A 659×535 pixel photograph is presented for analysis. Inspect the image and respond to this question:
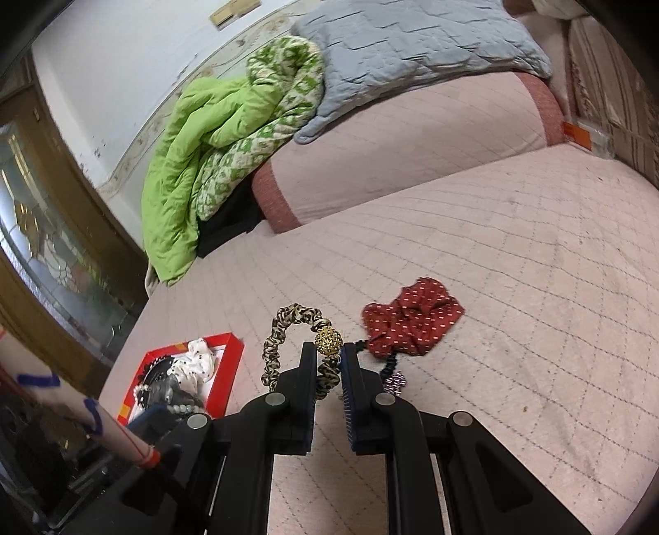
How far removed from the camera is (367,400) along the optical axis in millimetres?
80

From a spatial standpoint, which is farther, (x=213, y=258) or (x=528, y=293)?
(x=213, y=258)

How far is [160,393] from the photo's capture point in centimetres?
24.5

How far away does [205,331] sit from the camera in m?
0.422

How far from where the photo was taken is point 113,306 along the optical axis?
87.5cm

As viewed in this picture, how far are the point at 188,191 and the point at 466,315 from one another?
0.751 metres

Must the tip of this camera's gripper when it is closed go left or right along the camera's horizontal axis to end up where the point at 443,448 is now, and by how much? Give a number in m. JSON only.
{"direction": "right", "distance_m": 0.037}

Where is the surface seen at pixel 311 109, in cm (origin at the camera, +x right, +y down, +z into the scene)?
(-3.1, -38.1, 45.4)

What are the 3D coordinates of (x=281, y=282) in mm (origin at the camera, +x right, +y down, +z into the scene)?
(-72, -3, 414)

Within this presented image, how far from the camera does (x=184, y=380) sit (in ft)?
0.929

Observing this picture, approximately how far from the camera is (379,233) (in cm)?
38.3

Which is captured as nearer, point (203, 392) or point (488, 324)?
point (488, 324)

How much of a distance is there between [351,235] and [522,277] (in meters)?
0.279

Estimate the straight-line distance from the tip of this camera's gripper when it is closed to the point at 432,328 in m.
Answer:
0.111

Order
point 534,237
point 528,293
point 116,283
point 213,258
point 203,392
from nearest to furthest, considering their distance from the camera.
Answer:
1. point 528,293
2. point 534,237
3. point 203,392
4. point 213,258
5. point 116,283

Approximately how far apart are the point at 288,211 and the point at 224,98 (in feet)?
1.268

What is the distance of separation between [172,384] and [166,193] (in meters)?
0.630

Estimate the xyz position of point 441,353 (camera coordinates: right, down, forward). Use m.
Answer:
(0.105, 0.062, 0.205)

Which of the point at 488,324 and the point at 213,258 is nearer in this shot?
the point at 488,324

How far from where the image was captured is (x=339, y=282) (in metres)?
0.345

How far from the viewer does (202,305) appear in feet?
1.640

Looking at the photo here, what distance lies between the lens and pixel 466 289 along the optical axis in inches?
9.34

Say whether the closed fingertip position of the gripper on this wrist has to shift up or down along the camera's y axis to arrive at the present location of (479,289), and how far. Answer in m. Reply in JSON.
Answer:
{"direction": "up", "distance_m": 0.031}

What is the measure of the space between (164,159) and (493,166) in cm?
94.0

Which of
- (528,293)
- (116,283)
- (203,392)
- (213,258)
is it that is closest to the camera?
(528,293)

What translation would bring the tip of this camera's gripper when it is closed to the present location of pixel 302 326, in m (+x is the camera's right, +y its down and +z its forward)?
(-0.030, 0.017, 0.186)
